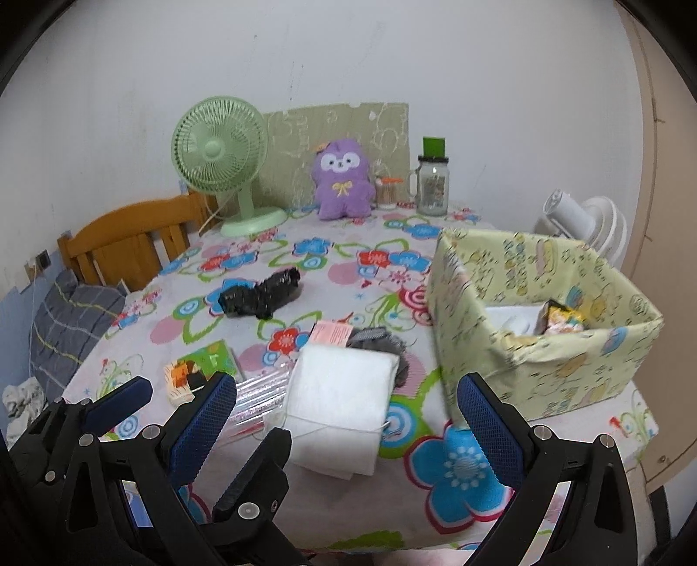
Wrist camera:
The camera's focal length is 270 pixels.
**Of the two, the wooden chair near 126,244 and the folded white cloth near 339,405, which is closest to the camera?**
folded white cloth

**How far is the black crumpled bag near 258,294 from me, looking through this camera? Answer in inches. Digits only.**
12.0

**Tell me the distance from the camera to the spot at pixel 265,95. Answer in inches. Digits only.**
21.0

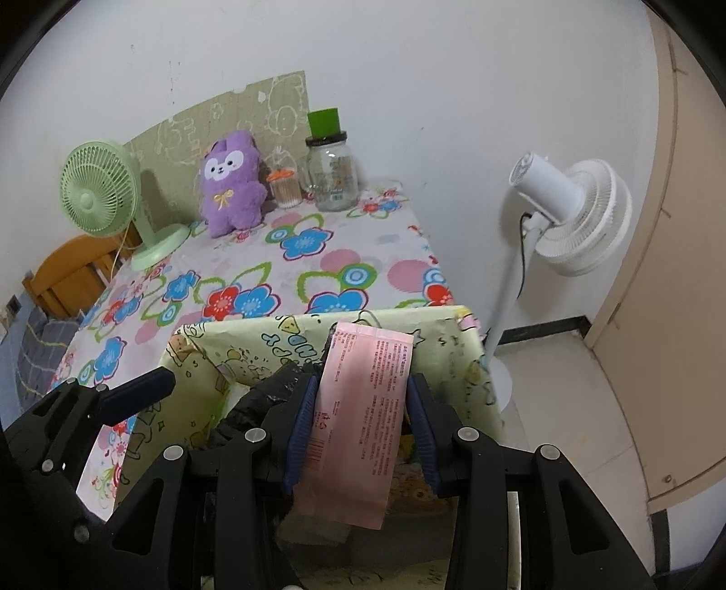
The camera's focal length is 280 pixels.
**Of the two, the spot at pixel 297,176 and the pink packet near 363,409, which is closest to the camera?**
pink packet near 363,409

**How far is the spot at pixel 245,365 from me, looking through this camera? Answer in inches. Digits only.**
7.1

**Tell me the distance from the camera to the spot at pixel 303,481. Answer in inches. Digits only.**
3.8

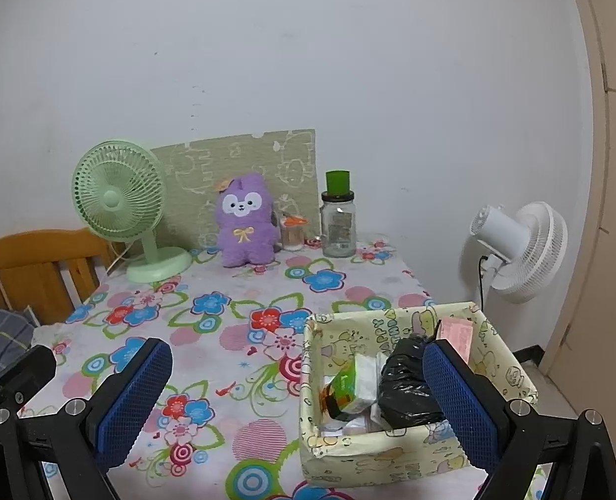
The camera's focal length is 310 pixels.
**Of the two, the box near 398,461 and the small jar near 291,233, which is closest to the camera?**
box

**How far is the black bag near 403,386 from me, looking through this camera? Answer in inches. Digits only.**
8.7

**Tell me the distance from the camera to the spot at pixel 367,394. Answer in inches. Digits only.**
9.5

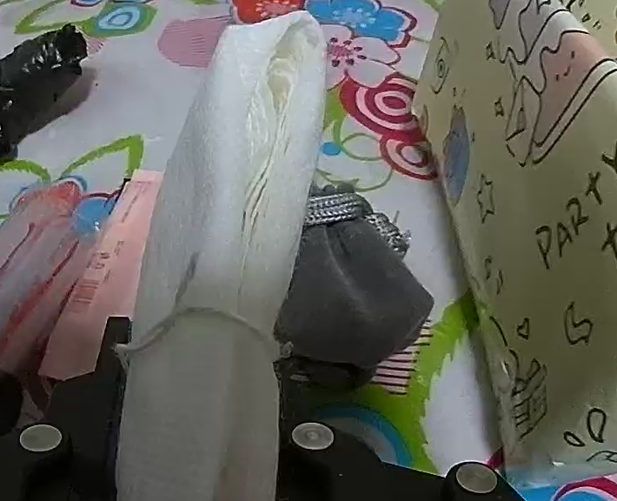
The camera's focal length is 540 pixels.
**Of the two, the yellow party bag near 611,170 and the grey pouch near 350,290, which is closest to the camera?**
yellow party bag

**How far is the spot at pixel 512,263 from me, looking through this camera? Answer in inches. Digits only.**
5.4

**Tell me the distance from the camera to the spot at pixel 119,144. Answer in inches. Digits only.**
8.6

